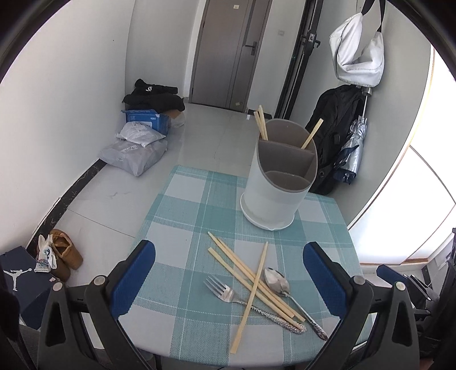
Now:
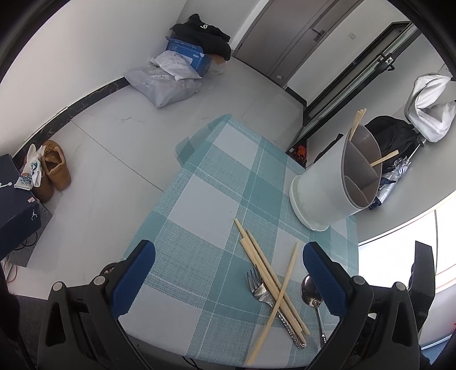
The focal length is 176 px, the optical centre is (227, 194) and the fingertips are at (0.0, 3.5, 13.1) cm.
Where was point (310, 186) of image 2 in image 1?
[249, 194]
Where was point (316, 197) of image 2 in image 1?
[257, 202]
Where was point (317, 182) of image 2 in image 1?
[252, 188]
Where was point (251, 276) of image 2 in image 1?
[214, 284]
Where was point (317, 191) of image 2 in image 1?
[255, 196]
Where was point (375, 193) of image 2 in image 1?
[315, 170]
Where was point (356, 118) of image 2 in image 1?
[258, 118]
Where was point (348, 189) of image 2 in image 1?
[278, 181]
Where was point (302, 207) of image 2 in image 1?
[254, 215]
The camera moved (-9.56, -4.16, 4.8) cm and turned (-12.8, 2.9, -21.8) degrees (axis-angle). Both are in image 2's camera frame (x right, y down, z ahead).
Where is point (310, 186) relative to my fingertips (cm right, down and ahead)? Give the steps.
Same point in image 1: (249, 194)
Lens distortion: too large to triangulate
Depth by eye ≈ 25.2 cm
Right of the camera ≈ 12.9 cm
Down from the camera ≈ -1.3 cm
Offset = (right, down, depth) − fingertips = (12.9, -1.3, 25.2) − (0.0, 3.5, 13.1) = (12.9, -4.8, 12.1) cm
If I closed now, would that point be between the fingertips? no
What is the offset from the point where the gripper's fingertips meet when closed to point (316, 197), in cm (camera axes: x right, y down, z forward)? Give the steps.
Same point in image 1: (257, 202)
Lens distortion: too large to triangulate
Depth by eye ≈ 24.2 cm
Right of the camera ≈ 13.5 cm
Down from the camera ≈ 0.5 cm
Offset = (right, down, depth) − fingertips = (13.5, 0.5, 24.2) − (0.0, 3.5, 13.1) = (13.5, -3.0, 11.1) cm
If I closed now, would that point be between the fingertips? no
